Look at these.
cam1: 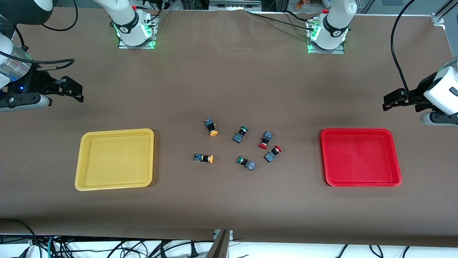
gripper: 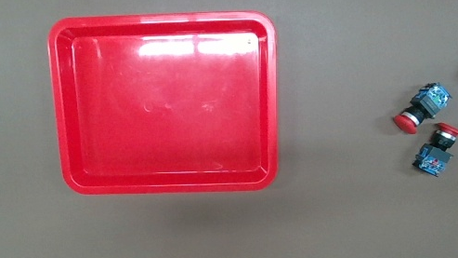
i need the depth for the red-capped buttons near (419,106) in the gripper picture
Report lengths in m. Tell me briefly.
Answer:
0.536 meters.
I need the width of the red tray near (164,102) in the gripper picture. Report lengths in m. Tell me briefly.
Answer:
Close to 0.329 meters.
